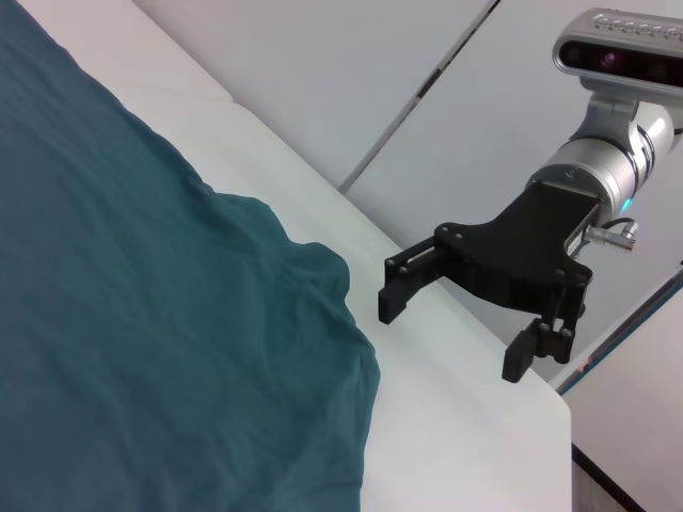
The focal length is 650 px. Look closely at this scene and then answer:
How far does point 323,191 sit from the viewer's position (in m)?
0.802

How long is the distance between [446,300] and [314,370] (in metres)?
0.376

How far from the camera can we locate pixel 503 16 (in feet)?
2.392

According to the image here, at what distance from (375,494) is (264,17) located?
659 millimetres

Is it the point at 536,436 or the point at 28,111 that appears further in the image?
the point at 536,436

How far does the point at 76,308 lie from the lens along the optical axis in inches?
13.49

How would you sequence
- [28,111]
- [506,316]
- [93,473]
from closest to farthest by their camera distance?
[93,473] → [28,111] → [506,316]

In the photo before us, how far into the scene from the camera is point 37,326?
316mm

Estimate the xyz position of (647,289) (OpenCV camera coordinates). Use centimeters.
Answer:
(35.0, 3.3, 73.5)

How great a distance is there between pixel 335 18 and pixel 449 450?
55.6 cm

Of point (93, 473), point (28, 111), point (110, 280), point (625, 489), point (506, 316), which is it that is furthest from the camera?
point (625, 489)

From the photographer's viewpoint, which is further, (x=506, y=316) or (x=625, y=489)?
(x=625, y=489)

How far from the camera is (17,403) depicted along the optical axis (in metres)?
0.274

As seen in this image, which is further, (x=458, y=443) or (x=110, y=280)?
(x=458, y=443)

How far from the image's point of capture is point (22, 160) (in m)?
0.417

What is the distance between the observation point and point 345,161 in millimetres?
843

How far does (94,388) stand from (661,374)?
1.876 m

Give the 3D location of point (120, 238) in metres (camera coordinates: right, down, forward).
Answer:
(-0.137, -0.014, 0.419)

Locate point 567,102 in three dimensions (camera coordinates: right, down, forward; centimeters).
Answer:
(25.8, -17.4, 72.7)

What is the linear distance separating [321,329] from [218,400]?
13.9 centimetres

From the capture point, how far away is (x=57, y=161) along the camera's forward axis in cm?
44.2

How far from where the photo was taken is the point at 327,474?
367 mm

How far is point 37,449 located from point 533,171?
24.55 inches
